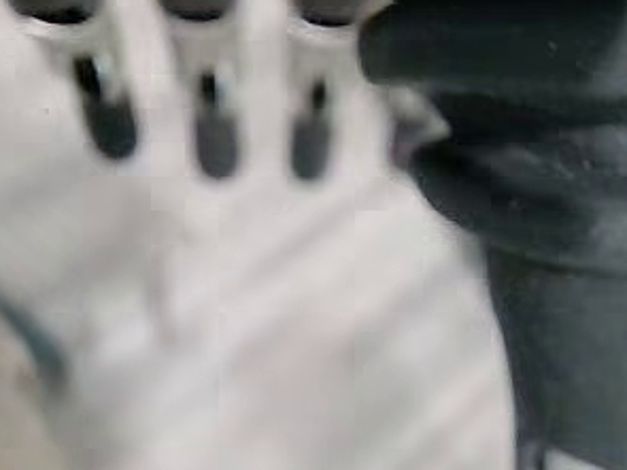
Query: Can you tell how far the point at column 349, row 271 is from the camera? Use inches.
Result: It's roughly 25.8 inches from the lens.
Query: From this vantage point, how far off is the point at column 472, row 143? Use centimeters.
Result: Its depth is about 7.6 centimeters.
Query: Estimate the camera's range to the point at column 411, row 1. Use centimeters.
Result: Close to 7.4 centimeters.
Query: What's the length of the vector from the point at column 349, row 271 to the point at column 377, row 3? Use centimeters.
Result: Somewhere around 53.7 centimeters.
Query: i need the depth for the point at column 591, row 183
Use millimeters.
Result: Close to 67 millimeters.
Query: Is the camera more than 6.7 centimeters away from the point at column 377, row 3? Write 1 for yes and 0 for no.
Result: 1
